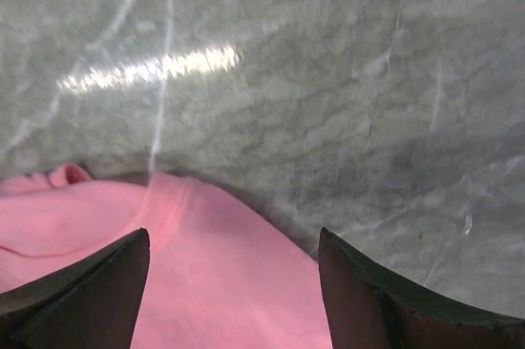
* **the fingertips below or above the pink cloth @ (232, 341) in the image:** above
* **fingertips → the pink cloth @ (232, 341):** 8 centimetres
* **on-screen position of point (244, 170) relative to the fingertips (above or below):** above
